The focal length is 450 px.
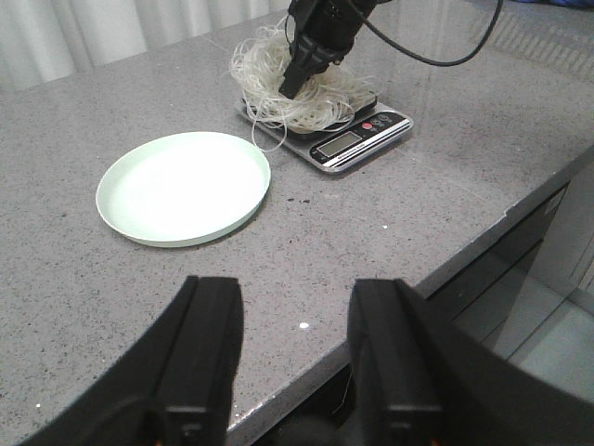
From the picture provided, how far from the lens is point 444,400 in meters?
0.078

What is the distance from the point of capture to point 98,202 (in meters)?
0.469

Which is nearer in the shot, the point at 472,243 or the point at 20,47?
the point at 472,243

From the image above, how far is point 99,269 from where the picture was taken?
0.427m

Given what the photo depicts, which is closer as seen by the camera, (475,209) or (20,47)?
(475,209)

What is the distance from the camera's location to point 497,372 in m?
0.074

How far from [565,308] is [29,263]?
1.469 metres

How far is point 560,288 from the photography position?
1.373 meters

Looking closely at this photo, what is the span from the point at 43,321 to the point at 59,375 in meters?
0.060

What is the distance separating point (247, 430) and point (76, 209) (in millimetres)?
304

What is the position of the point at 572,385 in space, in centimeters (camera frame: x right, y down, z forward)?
(73.8, 49.1, 123.2)

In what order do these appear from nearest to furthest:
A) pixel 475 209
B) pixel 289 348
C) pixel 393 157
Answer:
pixel 289 348 → pixel 475 209 → pixel 393 157

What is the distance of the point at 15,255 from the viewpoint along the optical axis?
1.459ft

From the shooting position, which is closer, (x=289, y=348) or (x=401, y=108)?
(x=289, y=348)

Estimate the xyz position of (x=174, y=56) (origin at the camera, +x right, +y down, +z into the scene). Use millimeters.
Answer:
(-210, -249, 781)

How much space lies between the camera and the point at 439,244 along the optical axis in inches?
17.06

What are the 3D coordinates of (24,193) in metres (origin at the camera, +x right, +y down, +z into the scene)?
(-0.308, -0.010, 0.517)

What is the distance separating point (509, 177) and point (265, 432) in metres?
0.362

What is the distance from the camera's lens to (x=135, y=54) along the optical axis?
31.25 inches

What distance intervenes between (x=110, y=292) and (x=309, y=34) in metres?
0.304

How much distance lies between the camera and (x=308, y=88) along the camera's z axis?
0.524 m

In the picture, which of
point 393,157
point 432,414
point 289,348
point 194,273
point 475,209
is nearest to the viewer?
point 432,414

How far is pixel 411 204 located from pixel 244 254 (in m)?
0.182
